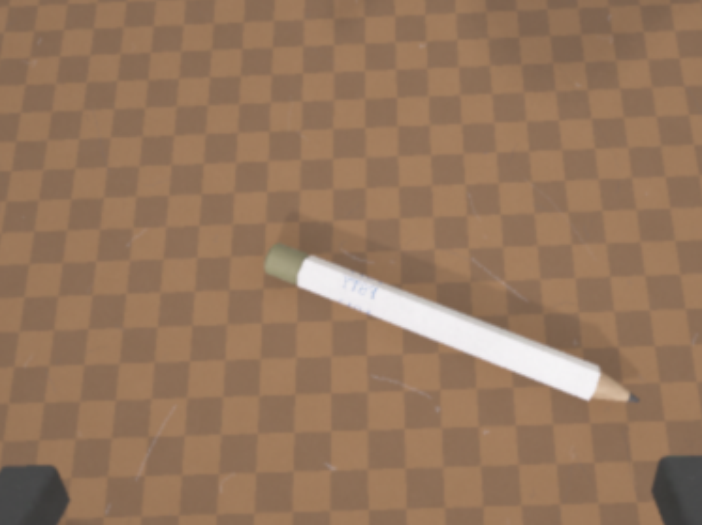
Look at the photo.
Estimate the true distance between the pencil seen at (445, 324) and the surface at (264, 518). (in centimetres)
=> Estimated: 7.4 centimetres.
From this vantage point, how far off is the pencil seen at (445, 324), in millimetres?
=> I'd say 185 millimetres.
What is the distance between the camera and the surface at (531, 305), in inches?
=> Approximately 7.6 inches.
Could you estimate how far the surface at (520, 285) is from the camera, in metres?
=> 0.194 metres.
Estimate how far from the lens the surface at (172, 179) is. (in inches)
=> 8.5 inches from the camera.
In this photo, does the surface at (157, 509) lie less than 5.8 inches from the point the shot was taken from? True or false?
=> False.
